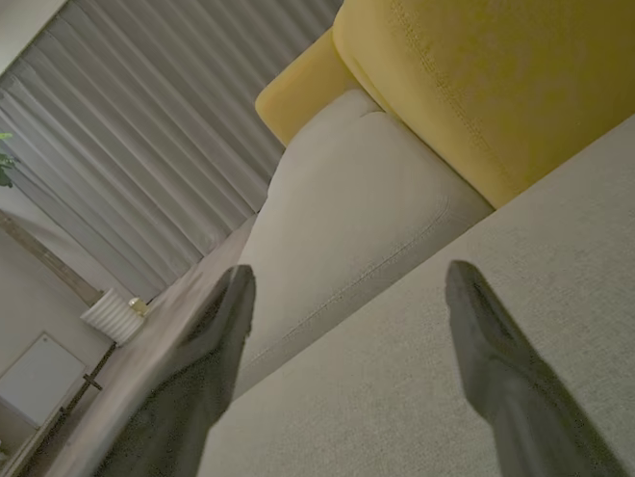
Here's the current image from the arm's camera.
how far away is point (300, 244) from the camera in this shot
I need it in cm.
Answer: 84.4 centimeters
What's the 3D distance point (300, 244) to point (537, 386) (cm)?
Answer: 77.5 centimeters
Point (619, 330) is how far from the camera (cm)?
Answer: 23.9 centimeters
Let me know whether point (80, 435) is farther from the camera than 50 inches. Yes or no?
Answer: Yes
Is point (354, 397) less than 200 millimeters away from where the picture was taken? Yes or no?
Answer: No
